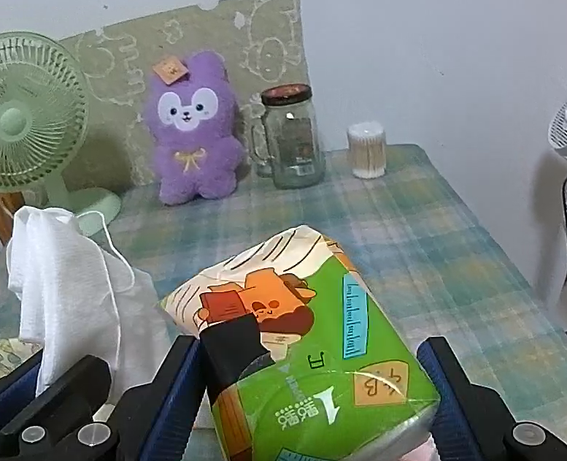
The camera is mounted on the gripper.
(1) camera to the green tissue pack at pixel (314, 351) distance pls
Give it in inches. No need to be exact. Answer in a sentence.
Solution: From the viewpoint of this photo, the green tissue pack at pixel (314, 351) is 4 inches away.
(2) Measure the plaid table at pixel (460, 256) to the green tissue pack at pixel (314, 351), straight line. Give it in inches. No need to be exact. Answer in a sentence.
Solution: Taking depth into account, the plaid table at pixel (460, 256) and the green tissue pack at pixel (314, 351) are 15 inches apart.
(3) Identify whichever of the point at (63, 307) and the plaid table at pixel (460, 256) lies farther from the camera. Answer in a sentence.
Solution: Of the two, the point at (63, 307) and the plaid table at pixel (460, 256), the farther is the plaid table at pixel (460, 256).
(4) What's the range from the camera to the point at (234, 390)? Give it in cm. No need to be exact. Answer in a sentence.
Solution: The point at (234, 390) lies at roughly 10 centimeters from the camera.
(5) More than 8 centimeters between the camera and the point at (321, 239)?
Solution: Yes.
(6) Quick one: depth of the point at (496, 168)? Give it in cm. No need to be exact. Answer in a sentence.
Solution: Relative to the camera, the point at (496, 168) sits at a depth of 79 centimeters.
